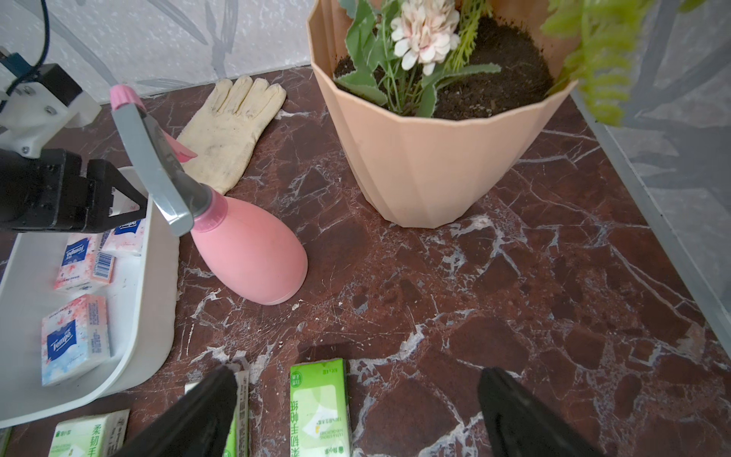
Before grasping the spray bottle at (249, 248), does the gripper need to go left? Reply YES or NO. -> YES
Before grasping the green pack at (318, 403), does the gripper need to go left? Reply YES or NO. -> YES
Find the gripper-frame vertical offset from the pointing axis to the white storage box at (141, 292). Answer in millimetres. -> It's 78 mm down in the gripper's frame.
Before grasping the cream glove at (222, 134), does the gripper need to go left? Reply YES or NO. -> YES
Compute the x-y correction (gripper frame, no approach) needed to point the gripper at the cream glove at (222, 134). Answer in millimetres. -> The in-plane displacement from the gripper axis to the cream glove at (222, 134) amounts to 219 mm left and 32 mm up.
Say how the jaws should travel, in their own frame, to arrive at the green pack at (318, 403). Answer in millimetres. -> The fingertips will meet the green pack at (318, 403) after a gripper-frame move of 36 mm left, 146 mm down and 79 mm forward.
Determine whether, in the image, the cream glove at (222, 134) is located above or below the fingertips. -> The cream glove at (222, 134) appears above the fingertips in the image.
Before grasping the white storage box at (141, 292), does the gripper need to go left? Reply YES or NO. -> YES
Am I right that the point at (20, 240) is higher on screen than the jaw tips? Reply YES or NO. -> YES.
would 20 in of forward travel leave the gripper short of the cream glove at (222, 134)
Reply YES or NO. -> NO
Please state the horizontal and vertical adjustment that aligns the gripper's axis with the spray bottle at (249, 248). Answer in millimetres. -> Move the gripper 91 mm left and 21 mm down.
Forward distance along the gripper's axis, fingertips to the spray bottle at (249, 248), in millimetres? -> 123 mm more.
